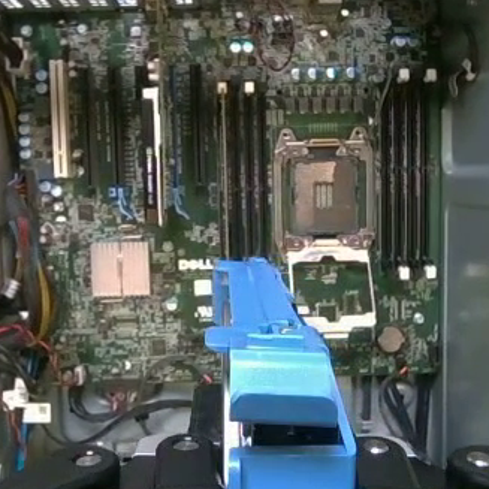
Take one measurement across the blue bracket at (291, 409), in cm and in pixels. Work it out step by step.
Real span ≈ 2.0 cm
Endpoints: (231, 418), (342, 402)
Span in the image = √((342 − 231)² + (418 − 402)²) = 112 px
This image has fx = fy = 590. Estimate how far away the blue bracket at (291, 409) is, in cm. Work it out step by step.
Distance from the camera = focal length × real span ÷ span in the image = 590 × 2.0 ÷ 112 = 10.5 cm
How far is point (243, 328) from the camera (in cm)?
14.8
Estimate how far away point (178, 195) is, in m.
0.452
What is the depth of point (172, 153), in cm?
44.9
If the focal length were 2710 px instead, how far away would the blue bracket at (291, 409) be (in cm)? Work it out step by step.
Distance from the camera = focal length × real span ÷ span in the image = 2710 × 2.0 ÷ 112 = 48.4 cm
